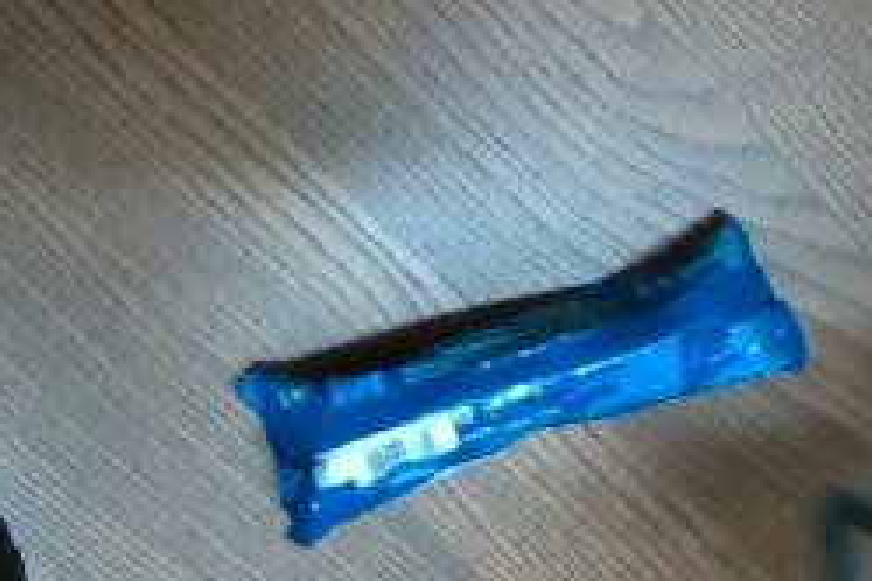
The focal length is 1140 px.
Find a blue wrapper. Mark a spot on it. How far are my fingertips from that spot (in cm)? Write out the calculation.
Where the fingertips would meet: at (597, 580), depth ≈ 9.5 cm
Blue wrapper: at (590, 351), depth ≈ 39.6 cm
Ahead = object depth − fingertip depth = 39.6 − 9.5 = 30.1 cm
Right of the fingertips ≈ -0.6 cm
Down from the fingertips ≈ 2.7 cm
Distance = √(ahead² + right² + down²) = √(30.1² + (-0.6)² + 2.7²) = 30.2 cm
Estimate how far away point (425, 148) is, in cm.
40.4
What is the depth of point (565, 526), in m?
0.43
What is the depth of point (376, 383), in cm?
38.3
